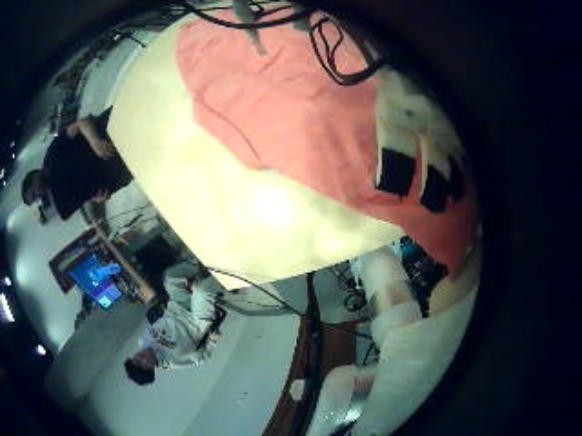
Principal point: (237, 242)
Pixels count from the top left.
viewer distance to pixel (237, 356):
141.1 cm
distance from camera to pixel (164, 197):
32.8 cm
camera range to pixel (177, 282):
100.6 cm
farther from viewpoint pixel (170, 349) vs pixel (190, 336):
pixel (190, 336)
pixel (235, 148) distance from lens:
17.9 cm
